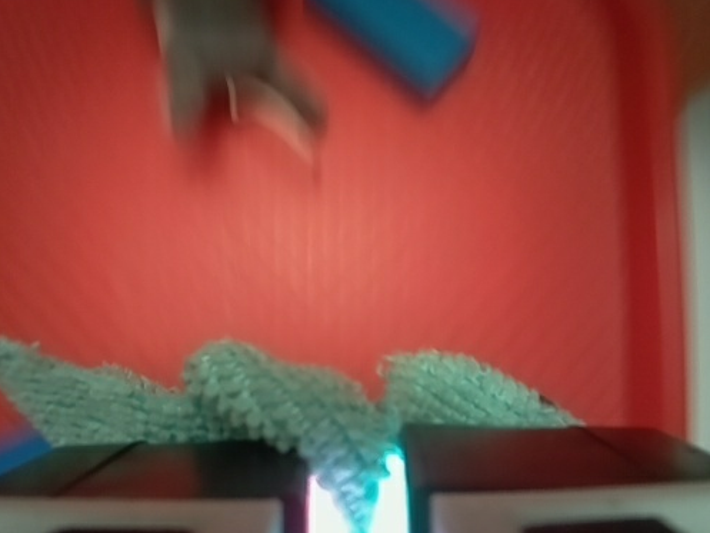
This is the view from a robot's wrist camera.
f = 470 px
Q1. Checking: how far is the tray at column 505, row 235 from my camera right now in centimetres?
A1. 18.7

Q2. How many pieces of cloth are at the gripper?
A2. There is one piece of cloth at the gripper.

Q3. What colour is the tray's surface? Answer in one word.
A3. Red

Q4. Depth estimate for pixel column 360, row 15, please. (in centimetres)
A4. 17.6

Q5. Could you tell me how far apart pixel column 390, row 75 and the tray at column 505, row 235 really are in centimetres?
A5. 7.6

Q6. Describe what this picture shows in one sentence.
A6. A gripper with dark jaws holds a bunched, pale green knitted cloth over a red tray, with a blurry grey object and a blue block lying further away.

